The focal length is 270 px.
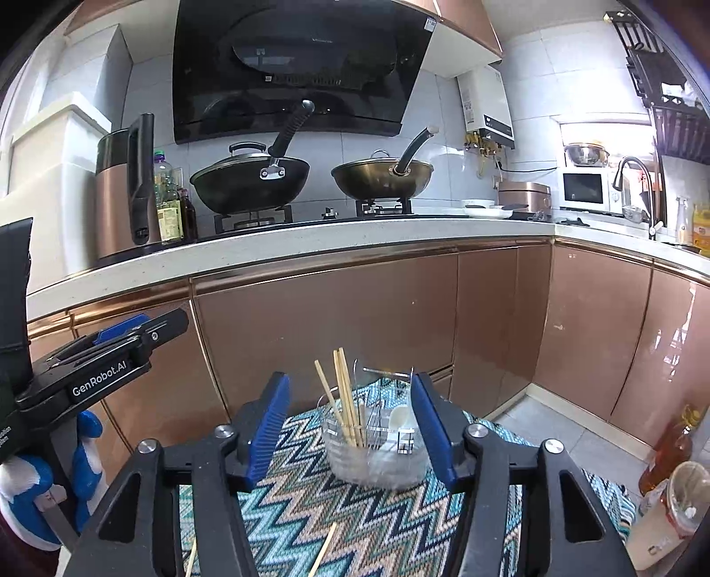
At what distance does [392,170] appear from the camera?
26.51 inches

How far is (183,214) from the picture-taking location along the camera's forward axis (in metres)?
0.73

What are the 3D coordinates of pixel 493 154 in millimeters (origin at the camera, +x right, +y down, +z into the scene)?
(872, -941, 1306)

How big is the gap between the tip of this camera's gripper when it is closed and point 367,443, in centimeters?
22.1

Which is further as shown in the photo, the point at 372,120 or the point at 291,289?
the point at 372,120

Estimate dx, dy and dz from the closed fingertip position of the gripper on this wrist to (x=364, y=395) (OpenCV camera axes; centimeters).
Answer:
(2.9, 14.6, 42.5)

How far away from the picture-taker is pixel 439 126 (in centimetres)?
114.2

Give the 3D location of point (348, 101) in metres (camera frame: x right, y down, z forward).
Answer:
(-0.010, -0.774, 0.808)

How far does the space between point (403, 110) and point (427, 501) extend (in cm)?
126.1

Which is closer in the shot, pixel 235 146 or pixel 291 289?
pixel 291 289

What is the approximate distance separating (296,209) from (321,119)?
37.5 cm

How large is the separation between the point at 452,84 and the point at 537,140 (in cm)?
61.2

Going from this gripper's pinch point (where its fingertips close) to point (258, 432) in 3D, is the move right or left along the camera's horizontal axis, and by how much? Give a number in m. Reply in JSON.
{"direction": "left", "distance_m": 0.033}

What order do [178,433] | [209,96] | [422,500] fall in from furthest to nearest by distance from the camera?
[209,96]
[178,433]
[422,500]

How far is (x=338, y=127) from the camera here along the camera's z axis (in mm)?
908

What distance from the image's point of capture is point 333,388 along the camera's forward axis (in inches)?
21.80

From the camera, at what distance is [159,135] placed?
65.5 centimetres

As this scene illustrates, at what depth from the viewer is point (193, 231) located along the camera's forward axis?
77.8cm

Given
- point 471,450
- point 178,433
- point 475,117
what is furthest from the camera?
point 475,117

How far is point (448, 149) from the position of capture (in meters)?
1.21

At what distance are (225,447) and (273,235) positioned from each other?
393mm

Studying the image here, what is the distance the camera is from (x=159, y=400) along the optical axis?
39.9cm

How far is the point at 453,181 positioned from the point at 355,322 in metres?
1.14

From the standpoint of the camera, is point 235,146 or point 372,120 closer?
point 235,146

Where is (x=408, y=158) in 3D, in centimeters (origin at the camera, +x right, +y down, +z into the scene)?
(14.7, -38.1, 60.6)

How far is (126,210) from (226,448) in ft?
1.64

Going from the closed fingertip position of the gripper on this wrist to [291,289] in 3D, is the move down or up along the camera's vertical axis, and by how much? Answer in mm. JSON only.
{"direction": "up", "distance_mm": 70}
